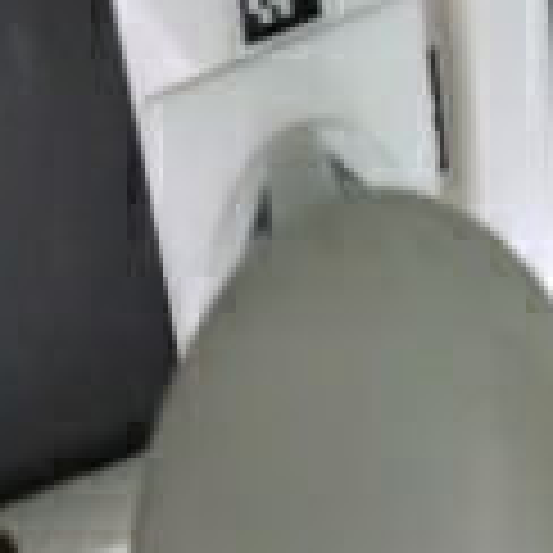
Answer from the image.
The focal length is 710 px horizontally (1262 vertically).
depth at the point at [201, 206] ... 14.9 centimetres
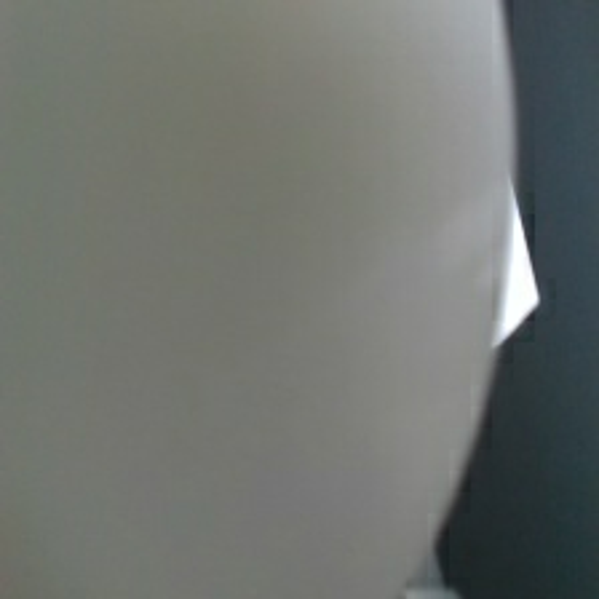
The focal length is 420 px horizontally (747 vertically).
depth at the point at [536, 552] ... 24.1 centimetres
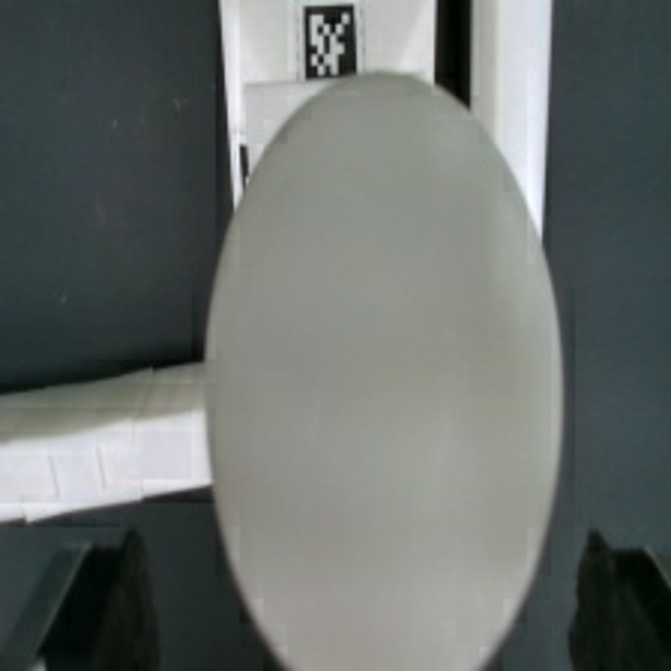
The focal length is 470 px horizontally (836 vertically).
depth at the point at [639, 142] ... 21.8 centimetres
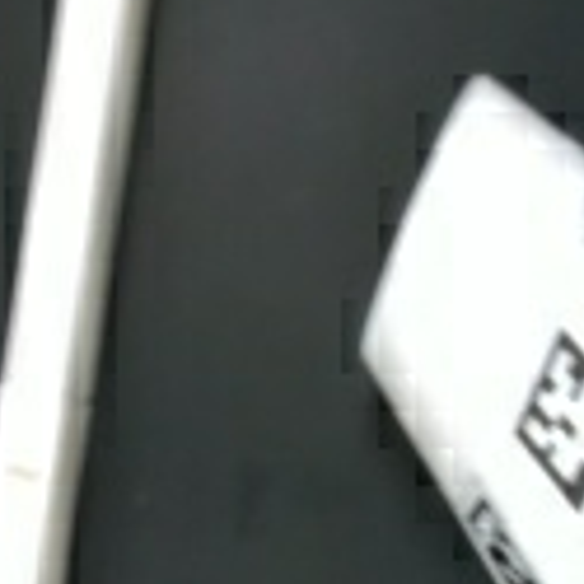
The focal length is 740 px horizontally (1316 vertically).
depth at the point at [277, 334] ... 27.1 centimetres
